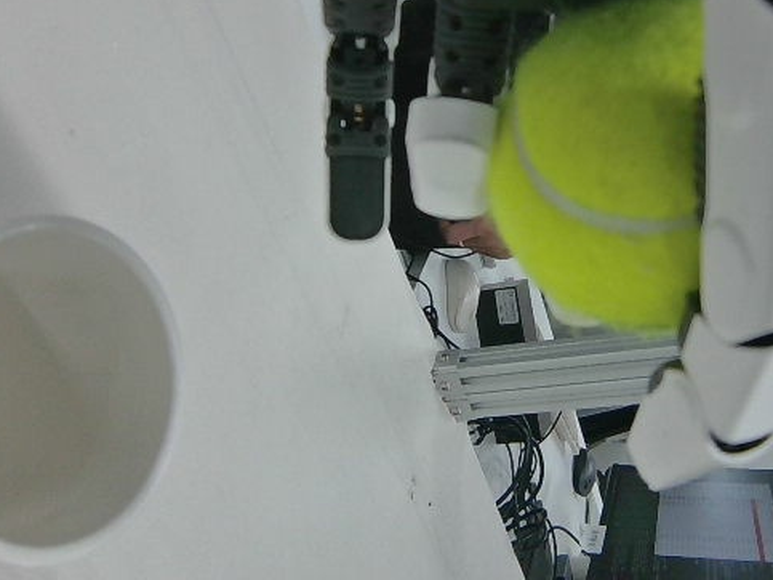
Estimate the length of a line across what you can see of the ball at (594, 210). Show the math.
True size ≈ 4.9 cm
Edge pixels: (593, 323), (596, 6)
Size in pixels = √((596 - 593)² + (323 - 6)²) = 317 px
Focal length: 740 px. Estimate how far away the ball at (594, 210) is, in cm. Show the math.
Depth = focal length · true size / size in pixels = 740 · 4.9 / 317 = 11.4 cm
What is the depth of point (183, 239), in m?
0.398
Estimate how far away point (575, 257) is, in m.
0.113
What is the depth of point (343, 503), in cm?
50.7
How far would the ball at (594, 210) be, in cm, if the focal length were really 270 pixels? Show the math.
Depth = focal length · true size / size in pixels = 270 · 4.9 / 317 = 4.2 cm
